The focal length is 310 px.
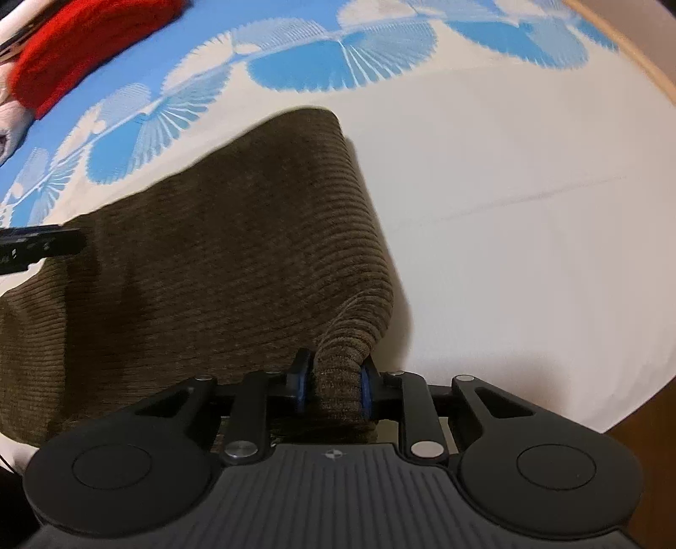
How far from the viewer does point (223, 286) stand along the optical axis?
0.191 meters

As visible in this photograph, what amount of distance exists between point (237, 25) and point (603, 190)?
2.188 ft

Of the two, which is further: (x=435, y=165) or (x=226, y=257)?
(x=435, y=165)

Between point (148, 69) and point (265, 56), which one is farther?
point (148, 69)

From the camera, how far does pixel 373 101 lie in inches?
11.73

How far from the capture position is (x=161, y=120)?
365 millimetres

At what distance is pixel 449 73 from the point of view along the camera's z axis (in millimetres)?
301

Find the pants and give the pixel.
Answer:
[236,236]

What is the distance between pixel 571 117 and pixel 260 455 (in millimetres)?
423

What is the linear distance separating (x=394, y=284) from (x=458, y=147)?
0.150 metres

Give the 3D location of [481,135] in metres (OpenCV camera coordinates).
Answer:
(0.141, -0.148, 0.264)

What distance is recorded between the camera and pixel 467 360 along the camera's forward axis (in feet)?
0.668

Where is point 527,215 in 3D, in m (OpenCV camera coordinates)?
(0.160, -0.060, 0.230)

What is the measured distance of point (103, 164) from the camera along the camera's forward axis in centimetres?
36.4

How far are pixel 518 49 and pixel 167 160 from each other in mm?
509

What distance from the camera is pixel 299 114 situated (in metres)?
0.219

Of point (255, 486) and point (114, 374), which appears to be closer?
point (255, 486)

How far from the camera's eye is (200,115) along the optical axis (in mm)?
347
